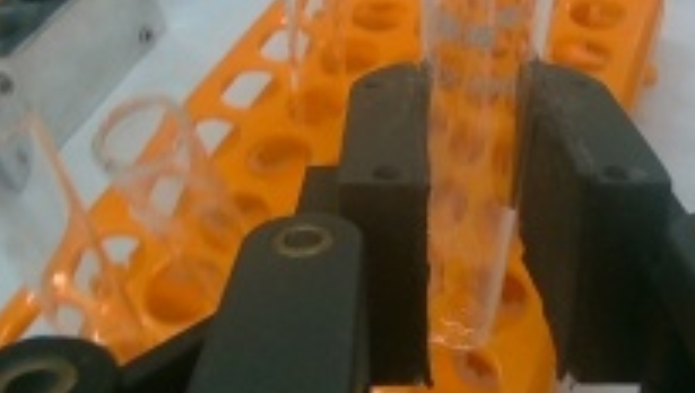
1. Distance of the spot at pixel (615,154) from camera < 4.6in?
Yes
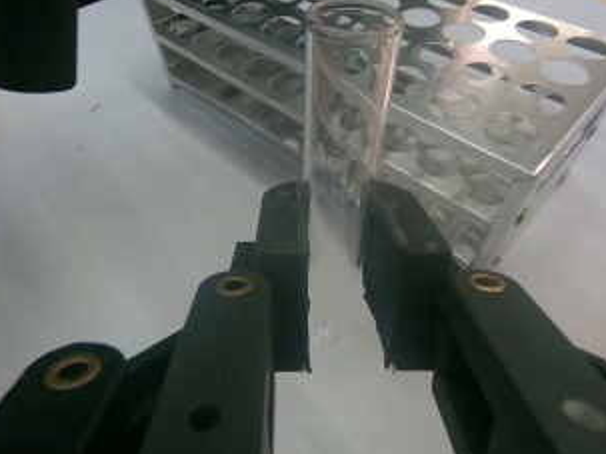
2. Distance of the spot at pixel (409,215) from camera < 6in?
Yes
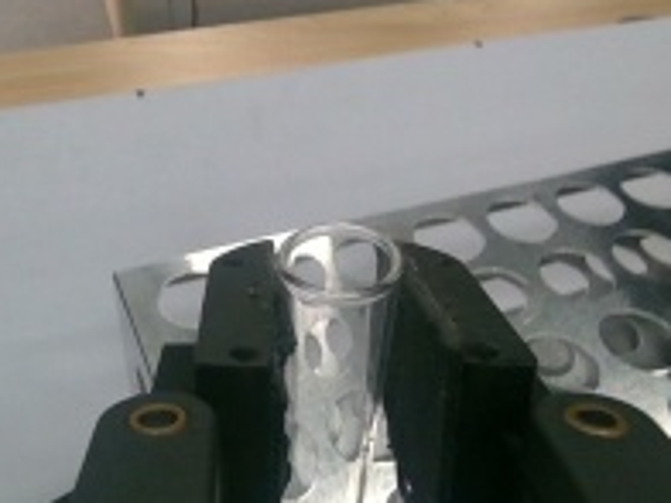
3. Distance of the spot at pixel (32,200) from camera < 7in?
No
